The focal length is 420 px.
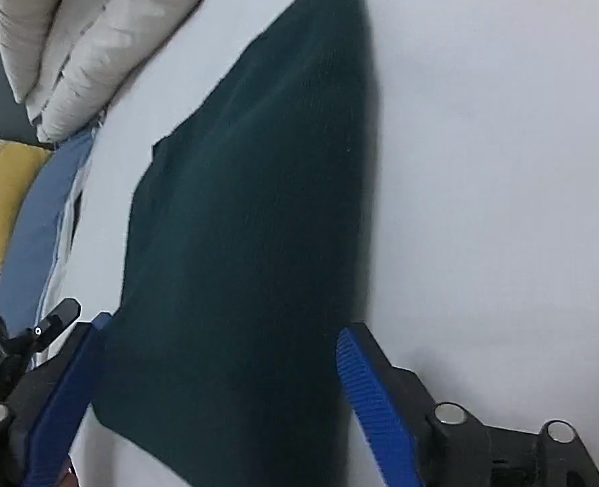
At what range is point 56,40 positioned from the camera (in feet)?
2.101

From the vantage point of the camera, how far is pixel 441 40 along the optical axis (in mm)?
176

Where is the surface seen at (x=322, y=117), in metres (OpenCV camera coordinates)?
(0.012, -0.062, 0.199)

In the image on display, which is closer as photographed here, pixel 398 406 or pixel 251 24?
pixel 398 406

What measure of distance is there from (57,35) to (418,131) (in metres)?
0.766

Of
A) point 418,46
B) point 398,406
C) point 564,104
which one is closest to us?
point 398,406

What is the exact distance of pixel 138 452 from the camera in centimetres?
29.7

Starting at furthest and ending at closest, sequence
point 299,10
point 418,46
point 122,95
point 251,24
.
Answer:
point 122,95 → point 251,24 → point 299,10 → point 418,46

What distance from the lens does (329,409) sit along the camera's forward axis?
17.1 centimetres

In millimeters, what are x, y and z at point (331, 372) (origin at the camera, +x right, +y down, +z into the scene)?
(15, 56, 175)

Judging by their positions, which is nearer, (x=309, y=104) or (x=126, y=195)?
(x=309, y=104)

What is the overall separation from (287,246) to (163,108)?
1.208ft

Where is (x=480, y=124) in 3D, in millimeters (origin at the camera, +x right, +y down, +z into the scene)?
(76, -46, 154)

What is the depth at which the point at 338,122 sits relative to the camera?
198 mm

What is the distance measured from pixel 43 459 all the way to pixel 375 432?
7.4 cm

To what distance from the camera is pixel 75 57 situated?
633mm

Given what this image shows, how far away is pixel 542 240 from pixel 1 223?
118.7cm

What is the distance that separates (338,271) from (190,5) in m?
0.458

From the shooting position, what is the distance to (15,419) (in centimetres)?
6.3

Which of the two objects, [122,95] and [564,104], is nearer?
[564,104]

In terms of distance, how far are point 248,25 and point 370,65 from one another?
19.0 centimetres

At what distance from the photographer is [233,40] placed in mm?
361

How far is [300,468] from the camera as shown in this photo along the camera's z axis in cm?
16.4
